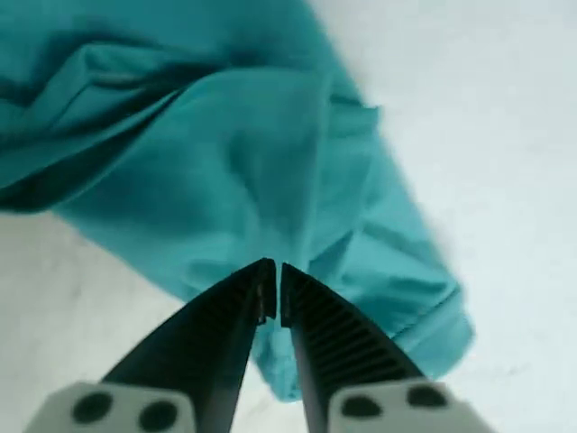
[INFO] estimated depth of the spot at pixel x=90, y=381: 18.7 cm
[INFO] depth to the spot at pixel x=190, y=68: 15.4 cm
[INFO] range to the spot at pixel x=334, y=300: 11.4 cm
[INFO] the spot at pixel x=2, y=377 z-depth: 18.2 cm
